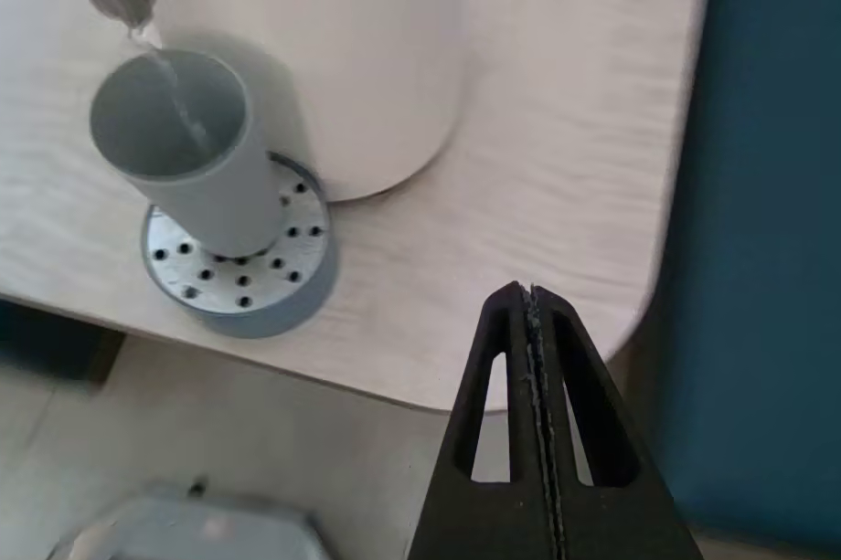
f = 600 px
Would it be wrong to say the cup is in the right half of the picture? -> yes
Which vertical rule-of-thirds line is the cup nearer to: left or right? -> left
